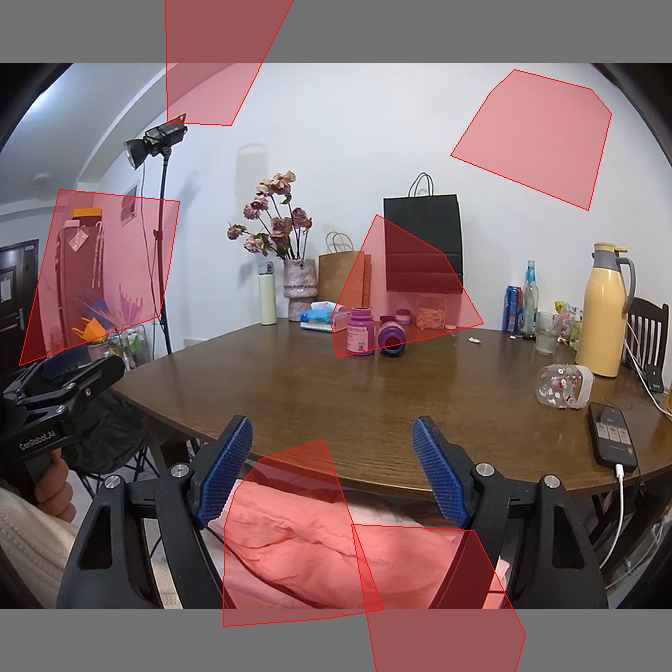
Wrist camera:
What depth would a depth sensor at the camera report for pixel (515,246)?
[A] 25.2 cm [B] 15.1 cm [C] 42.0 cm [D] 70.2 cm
D
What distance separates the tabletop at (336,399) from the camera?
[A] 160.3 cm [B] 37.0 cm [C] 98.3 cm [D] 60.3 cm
B
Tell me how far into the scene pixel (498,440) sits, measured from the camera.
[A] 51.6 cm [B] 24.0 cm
B
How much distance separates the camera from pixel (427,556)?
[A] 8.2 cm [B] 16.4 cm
B
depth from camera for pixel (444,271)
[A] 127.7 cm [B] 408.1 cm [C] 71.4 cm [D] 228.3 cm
C
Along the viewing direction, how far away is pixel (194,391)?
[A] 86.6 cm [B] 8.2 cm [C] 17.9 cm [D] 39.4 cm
D
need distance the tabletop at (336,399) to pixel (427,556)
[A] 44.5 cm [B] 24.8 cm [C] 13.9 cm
B
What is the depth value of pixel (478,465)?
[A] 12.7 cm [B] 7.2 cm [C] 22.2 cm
B
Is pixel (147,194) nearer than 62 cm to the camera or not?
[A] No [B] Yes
A
